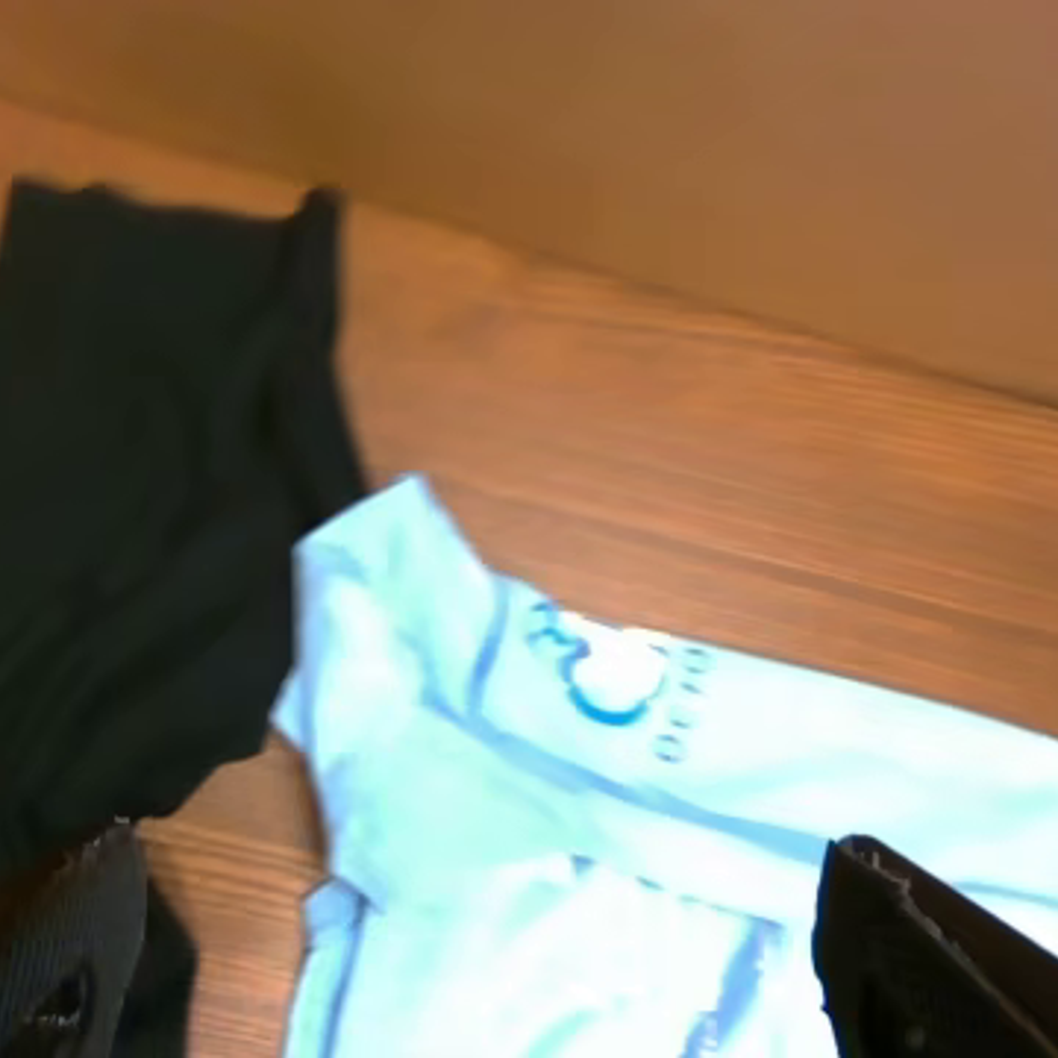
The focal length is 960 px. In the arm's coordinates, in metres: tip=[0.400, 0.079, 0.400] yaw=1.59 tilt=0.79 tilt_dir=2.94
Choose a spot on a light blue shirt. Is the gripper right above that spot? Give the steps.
Light blue shirt: at (595, 780)
Spot straight below the gripper: (303, 844)
Error right in the picture ≈ 0.149 m
Error up in the picture ≈ 0.033 m
Picture right, in the arm's axes = (cos(yaw), sin(yaw)) = (cos(1.59), sin(1.59)) = (-0.019, 1.000)
Picture up, in the arm's axes = (-sin(yaw), cos(yaw)) = (-1.000, -0.019)
Move = error right * picture right + error up * picture up = 0.149 * (-0.019, 1.000) + 0.033 * (-1.000, -0.019) = (-0.036, 0.148) m
Goal = tip + move = (0.400, 0.079) + (-0.036, 0.148) = (0.364, 0.227) m
Distance to move = sqrt((-0.036)^2 + 0.148^2) = 0.152 m
Lined up (within 0.02 m)? 0.152 >= 0.02, so no
